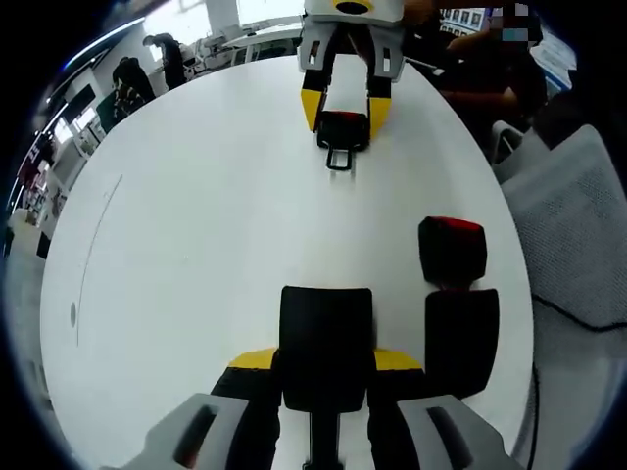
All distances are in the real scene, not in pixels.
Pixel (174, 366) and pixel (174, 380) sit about 1.3 centimeters from each other.
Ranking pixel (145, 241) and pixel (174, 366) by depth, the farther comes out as pixel (145, 241).
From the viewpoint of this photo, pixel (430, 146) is 19.6 centimeters away.
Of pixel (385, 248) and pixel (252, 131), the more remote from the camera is pixel (252, 131).
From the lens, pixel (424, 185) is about 17.3 centimeters away.
